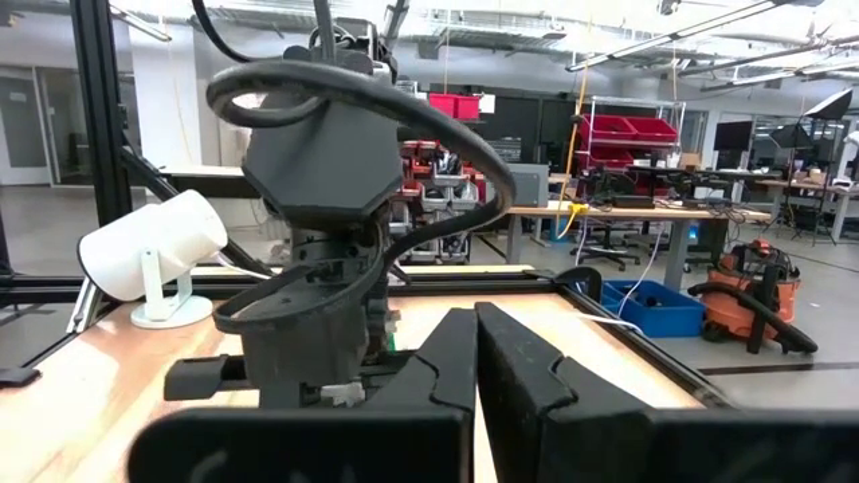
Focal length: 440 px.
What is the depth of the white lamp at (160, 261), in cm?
59.3
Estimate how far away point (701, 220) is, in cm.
252.8
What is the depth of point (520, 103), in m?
3.885
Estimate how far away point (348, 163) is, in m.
0.179
